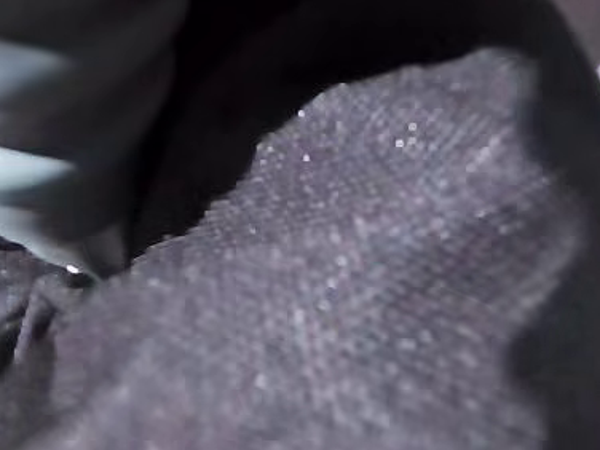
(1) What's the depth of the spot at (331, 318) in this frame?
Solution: 0.057 metres
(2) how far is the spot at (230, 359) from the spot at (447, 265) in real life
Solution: 0.032 metres
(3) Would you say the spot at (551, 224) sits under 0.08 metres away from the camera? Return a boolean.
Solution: True
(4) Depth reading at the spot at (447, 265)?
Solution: 0.059 metres
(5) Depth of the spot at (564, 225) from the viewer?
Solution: 0.067 metres
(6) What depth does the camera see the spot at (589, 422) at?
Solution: 0.071 metres
